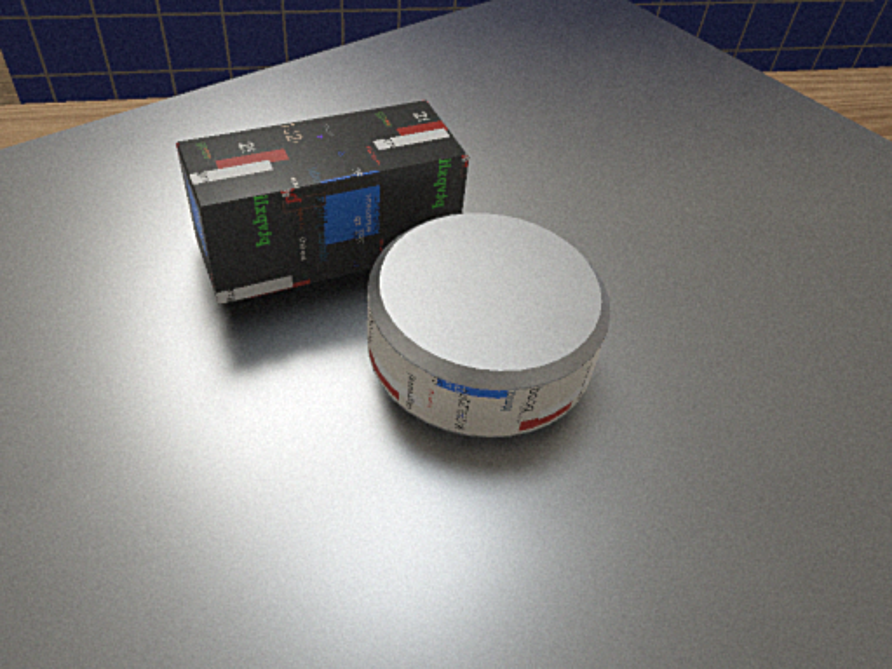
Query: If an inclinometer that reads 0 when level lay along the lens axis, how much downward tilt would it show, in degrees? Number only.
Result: 48
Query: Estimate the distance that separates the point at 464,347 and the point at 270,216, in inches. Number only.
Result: 3
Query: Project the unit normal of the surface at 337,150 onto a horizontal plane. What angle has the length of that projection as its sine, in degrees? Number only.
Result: 0
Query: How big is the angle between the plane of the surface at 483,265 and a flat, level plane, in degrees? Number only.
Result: 0
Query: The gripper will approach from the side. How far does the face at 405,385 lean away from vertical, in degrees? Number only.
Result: 0
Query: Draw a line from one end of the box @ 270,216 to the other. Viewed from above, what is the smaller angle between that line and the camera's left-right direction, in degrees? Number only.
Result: 24
